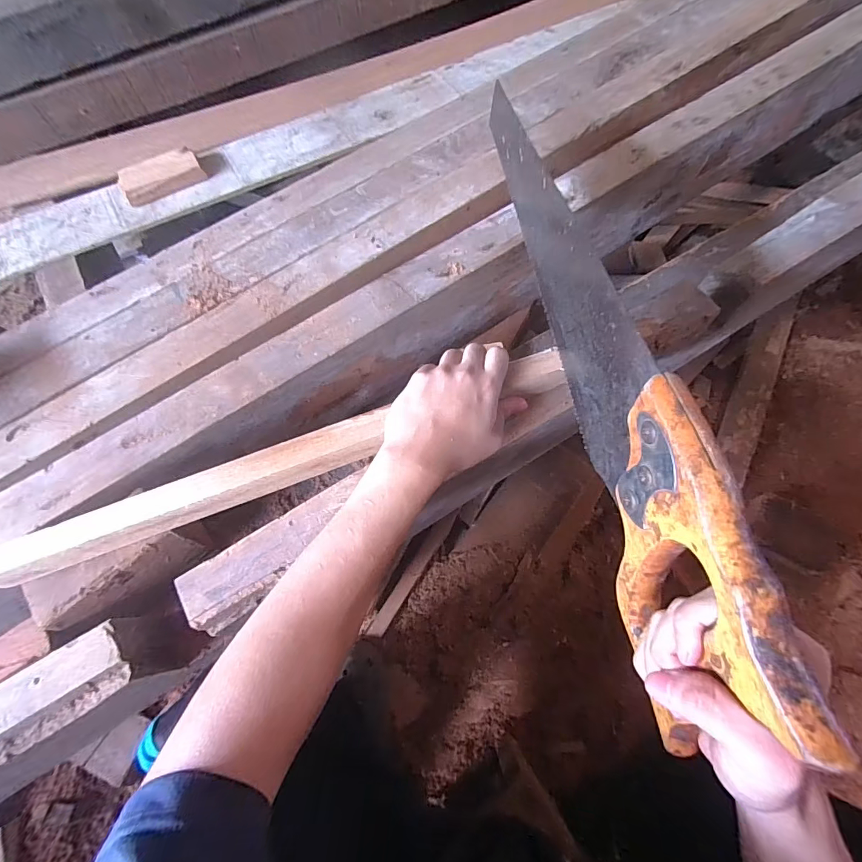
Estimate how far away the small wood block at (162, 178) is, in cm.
68.6
